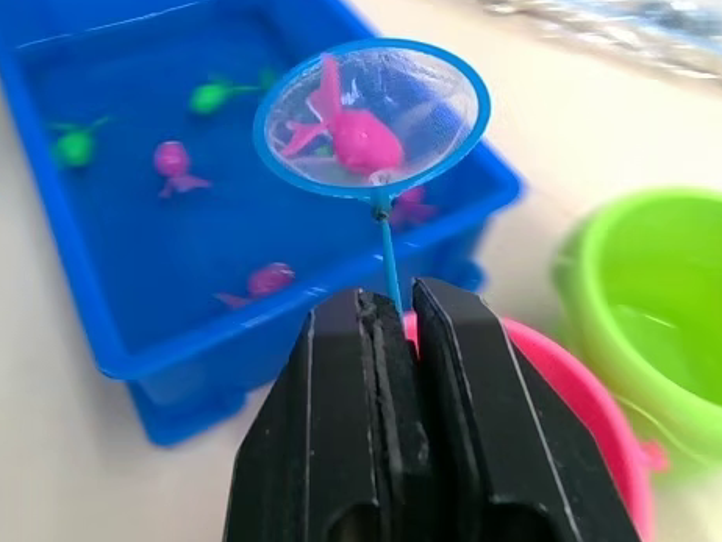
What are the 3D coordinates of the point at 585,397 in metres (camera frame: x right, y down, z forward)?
(0.075, 0.042, 0.206)

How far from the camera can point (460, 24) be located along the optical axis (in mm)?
461

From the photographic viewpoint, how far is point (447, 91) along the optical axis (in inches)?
7.46

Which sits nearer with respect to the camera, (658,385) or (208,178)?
(658,385)

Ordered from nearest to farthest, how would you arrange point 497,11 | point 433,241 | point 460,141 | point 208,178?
point 460,141 → point 433,241 → point 208,178 → point 497,11

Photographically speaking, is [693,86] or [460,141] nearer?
[460,141]

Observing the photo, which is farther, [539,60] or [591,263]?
[539,60]

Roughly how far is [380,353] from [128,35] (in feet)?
1.334

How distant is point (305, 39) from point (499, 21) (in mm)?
172

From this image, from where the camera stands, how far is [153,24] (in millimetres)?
409

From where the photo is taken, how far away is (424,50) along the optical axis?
19.8cm

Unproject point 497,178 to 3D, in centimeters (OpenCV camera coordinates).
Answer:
(6.0, -4.0, 26.6)

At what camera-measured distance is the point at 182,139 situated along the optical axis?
35.1cm

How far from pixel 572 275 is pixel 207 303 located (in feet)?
0.554

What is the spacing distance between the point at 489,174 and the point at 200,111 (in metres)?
0.188

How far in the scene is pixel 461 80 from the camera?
7.51 inches

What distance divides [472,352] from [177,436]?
0.220 metres

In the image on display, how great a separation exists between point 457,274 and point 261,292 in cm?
9.2

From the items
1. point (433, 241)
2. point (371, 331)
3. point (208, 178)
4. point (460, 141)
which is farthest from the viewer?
point (208, 178)

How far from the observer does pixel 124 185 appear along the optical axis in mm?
335

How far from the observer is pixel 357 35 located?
327mm

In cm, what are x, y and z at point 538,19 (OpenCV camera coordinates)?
(13.9, -19.7, 47.0)

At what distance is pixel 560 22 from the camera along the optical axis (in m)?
0.463
